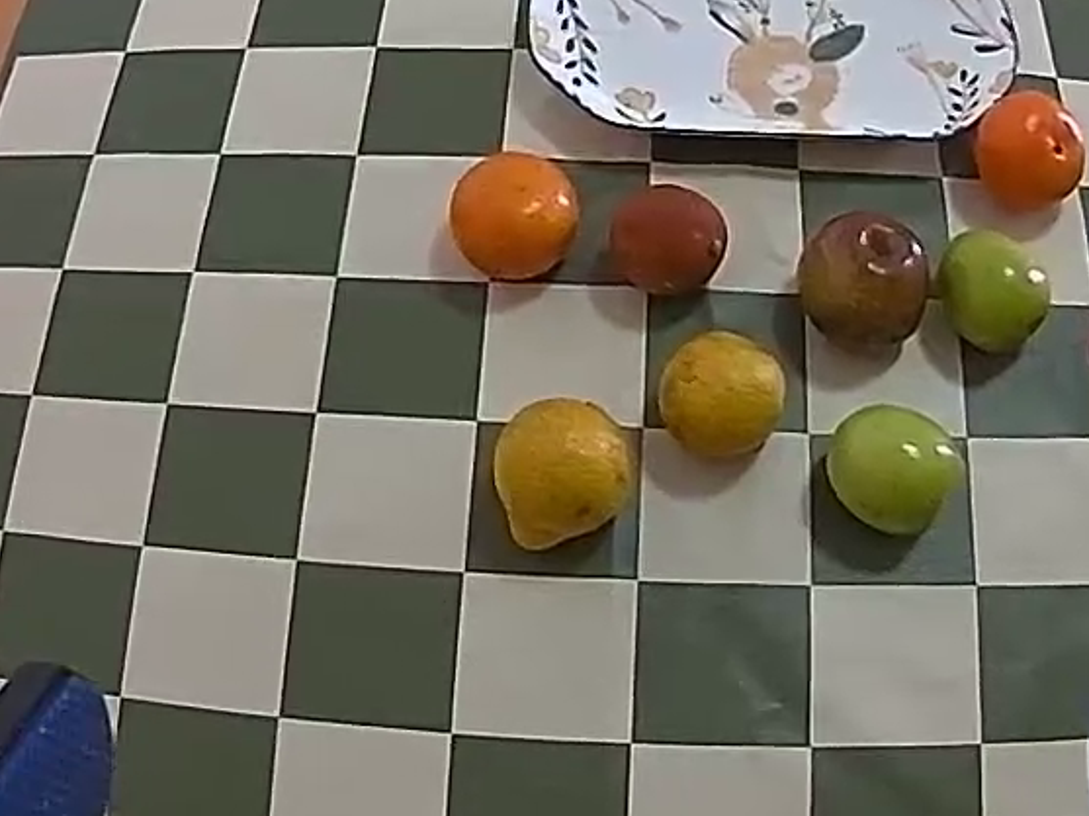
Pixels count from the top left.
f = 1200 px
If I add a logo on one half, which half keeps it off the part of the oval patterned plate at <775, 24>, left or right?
left

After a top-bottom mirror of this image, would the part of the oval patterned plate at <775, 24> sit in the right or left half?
right

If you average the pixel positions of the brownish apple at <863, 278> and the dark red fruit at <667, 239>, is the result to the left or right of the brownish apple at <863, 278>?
left

